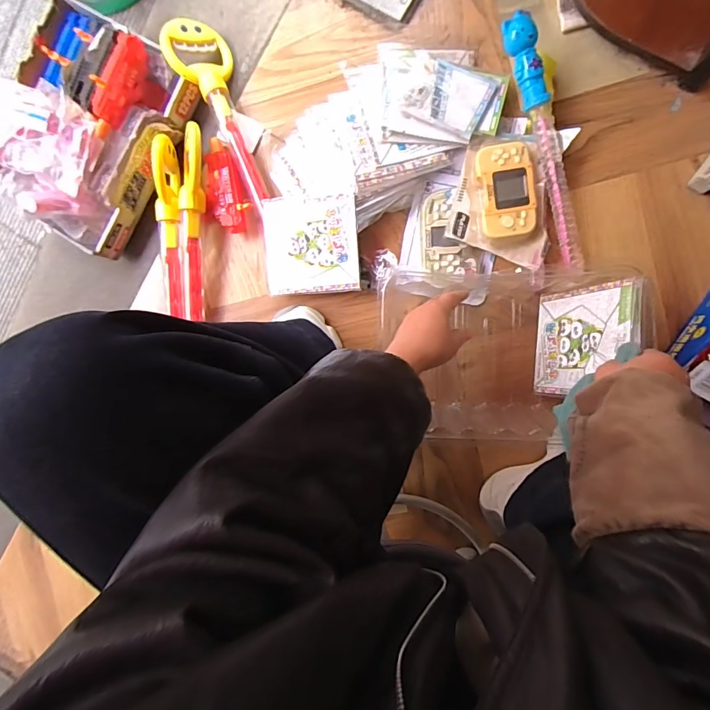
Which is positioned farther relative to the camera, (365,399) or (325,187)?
(325,187)

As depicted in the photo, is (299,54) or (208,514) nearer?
(208,514)

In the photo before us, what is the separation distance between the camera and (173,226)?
67.1cm

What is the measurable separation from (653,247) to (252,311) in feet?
1.995

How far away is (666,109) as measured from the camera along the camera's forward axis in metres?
0.587

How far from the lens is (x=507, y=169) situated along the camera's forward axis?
57.6 cm

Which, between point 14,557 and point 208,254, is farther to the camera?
point 14,557

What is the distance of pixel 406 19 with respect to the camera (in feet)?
2.059

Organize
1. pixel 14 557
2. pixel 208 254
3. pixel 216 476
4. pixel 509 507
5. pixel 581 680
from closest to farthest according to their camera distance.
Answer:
pixel 581 680
pixel 216 476
pixel 509 507
pixel 208 254
pixel 14 557

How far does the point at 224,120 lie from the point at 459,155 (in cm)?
36.5

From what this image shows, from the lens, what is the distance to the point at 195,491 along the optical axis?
24.9 centimetres

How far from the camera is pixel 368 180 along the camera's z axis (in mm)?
609

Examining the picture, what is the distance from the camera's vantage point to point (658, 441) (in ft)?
1.052

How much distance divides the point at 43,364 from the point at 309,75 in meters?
0.627

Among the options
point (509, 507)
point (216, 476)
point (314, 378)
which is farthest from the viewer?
point (509, 507)

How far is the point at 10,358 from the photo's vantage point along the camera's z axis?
0.244 metres

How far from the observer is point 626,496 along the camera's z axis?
0.309m

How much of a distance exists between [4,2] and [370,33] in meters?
0.695

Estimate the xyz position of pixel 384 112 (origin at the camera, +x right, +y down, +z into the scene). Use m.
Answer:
(0.043, -0.347, 0.609)

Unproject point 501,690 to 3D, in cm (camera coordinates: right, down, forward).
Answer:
(6.8, 15.7, 18.9)

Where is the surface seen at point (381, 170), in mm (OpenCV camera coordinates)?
(38, -266, 610)

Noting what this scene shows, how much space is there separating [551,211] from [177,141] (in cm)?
57.7

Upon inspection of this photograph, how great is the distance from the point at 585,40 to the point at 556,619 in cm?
72.3
